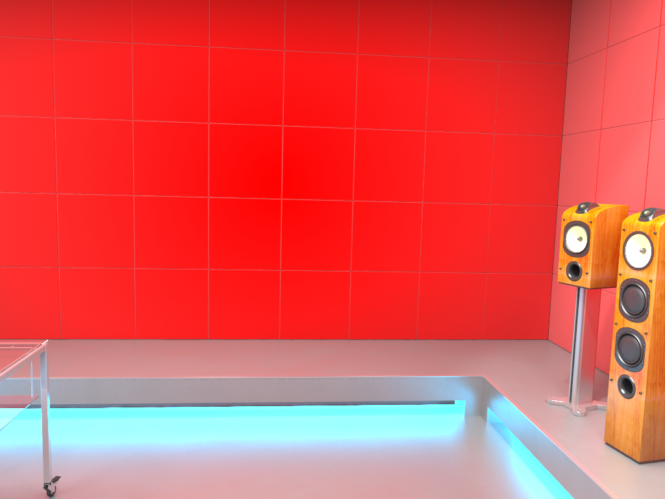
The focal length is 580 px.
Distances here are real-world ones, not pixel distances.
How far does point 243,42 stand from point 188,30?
367 mm

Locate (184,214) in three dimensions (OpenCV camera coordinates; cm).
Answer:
(-102, -24, 395)

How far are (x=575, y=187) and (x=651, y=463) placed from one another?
2.06 meters

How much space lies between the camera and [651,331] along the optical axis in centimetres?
230

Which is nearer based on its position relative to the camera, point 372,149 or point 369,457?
point 369,457

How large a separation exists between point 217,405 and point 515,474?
1.75 metres

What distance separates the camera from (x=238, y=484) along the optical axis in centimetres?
261

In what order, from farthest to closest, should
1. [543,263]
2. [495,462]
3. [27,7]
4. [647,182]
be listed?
[543,263] → [27,7] → [647,182] → [495,462]

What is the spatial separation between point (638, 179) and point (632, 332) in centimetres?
123

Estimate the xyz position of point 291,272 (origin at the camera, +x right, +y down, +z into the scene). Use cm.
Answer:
(-29, 16, 406)

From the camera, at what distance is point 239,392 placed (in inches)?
130

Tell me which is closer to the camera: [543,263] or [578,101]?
[578,101]

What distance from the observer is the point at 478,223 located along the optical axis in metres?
4.15

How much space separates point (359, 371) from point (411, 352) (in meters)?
0.56

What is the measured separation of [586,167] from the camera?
3.81 meters

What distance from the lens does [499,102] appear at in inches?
160

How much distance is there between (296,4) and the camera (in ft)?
12.7

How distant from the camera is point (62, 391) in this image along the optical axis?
321 centimetres

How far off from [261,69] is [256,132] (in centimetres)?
42

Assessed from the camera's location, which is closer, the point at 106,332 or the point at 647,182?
the point at 647,182

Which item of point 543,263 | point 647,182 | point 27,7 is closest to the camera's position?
point 647,182

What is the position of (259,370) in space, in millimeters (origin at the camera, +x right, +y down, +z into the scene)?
(-434, 720, 3421)

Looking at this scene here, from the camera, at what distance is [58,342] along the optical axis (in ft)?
12.7
